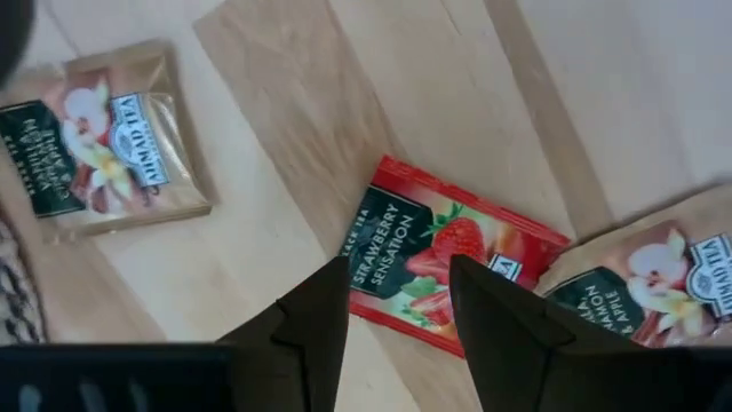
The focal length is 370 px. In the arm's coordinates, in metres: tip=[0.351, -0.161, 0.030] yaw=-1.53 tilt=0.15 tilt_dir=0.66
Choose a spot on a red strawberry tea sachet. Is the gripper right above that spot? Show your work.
Red strawberry tea sachet: pixel (423, 222)
Where the gripper would land: (402, 236)
Error right in the image ≈ 0.008 m
Error up in the image ≈ 0.006 m
Image right, in the arm's axes = (cos(yaw), sin(yaw)) = (cos(-1.53), sin(-1.53)) = (0.041, -0.999)
Image up, in the arm's axes = (-sin(yaw), cos(yaw)) = (0.999, 0.041)
Move = error right × image right + error up × image up = 0.008 × (0.041, -0.999) + 0.006 × (0.999, 0.041) = (0.006, -0.008) m
New position = tip + move = (0.351, -0.161) + (0.006, -0.008) = (0.357, -0.169) m
Length of the move = √(0.006² + (-0.008)²) = 0.010 m
Lined up (within 0.02 m)? 0.010 < 0.02, so yes
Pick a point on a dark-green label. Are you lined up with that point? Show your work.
Dark-green label: pixel (29, 124)
Where the gripper would land: (402, 236)
Error right in the image ≈ -0.140 m
Error up in the image ≈ 0.045 m
Image right, in the arm's axes = (cos(yaw), sin(yaw)) = (cos(-1.53), sin(-1.53)) = (0.041, -0.999)
Image up, in the arm's axes = (-sin(yaw), cos(yaw)) = (0.999, 0.041)
Move = error right × image right + error up × image up = -0.140 × (0.041, -0.999) + 0.045 × (0.999, 0.041) = (0.039, 0.142) m
New position = tip + move = (0.351, -0.161) + (0.039, 0.142) = (0.390, -0.019) m
Length of the move = √(0.039² + 0.142²) = 0.147 m
Lined up (within 0.02 m)? 0.147 ≥ 0.02, so no
